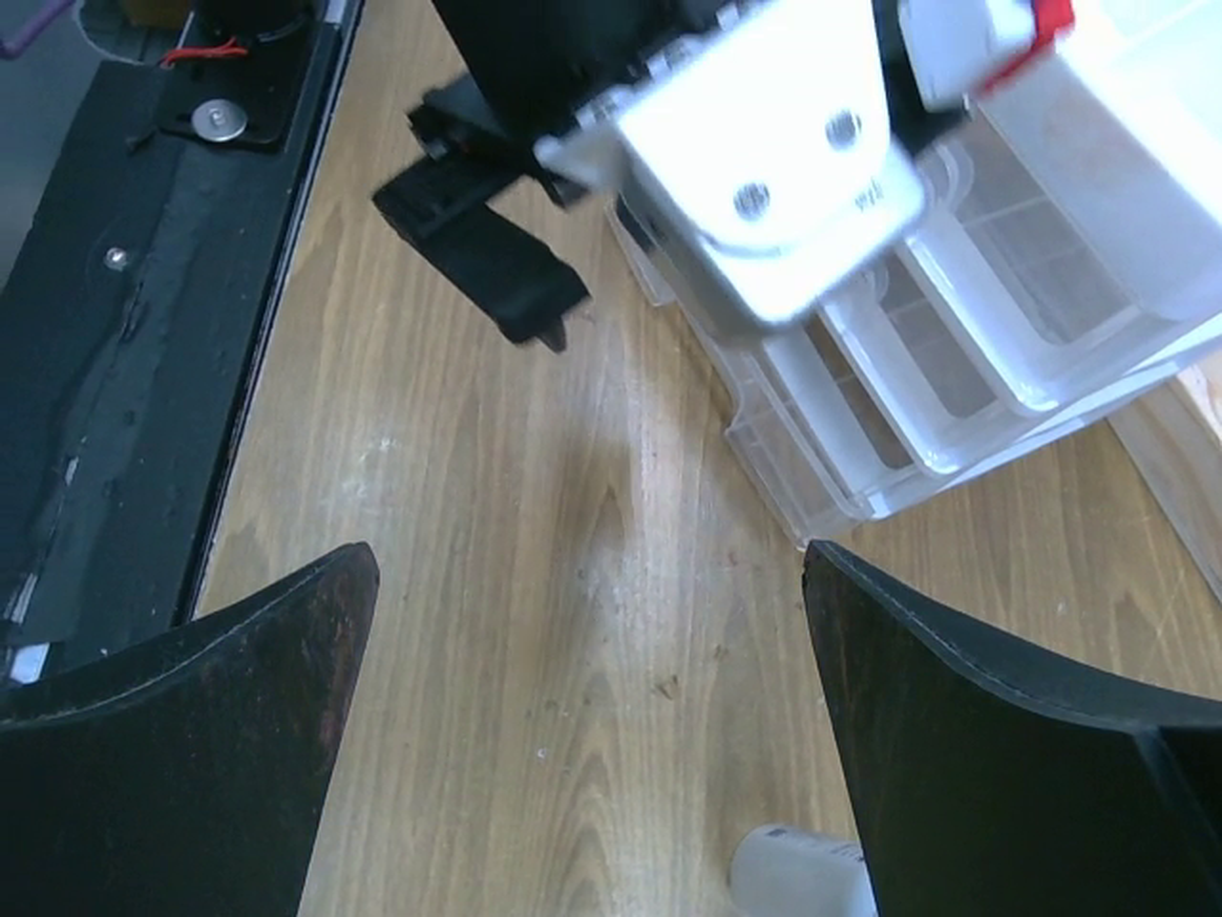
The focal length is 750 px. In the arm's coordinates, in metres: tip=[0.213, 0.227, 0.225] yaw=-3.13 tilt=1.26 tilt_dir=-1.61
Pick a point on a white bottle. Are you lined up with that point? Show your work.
White bottle: pixel (787, 870)
Spot straight below the gripper: (535, 678)
Gap right in the image ≈ 0.090 m
Gap up in the image ≈ -0.075 m
Image right, in the arm's axes = (cos(yaw), sin(yaw)) = (cos(-3.13), sin(-3.13)) = (-1.000, -0.012)
Image up, in the arm's axes = (-sin(yaw), cos(yaw)) = (0.012, -1.000)
Move = gap right · image right + gap up · image up = 0.090 · (-1.000, -0.012) + (-0.075) · (0.012, -1.000) = (-0.091, 0.074) m
New position = tip + move = (0.213, 0.227) + (-0.091, 0.074) = (0.122, 0.301) m
Length of the move = √((-0.091)² + 0.074²) = 0.117 m
Lined up (within 0.02 m)? 0.117 ≥ 0.02, so no
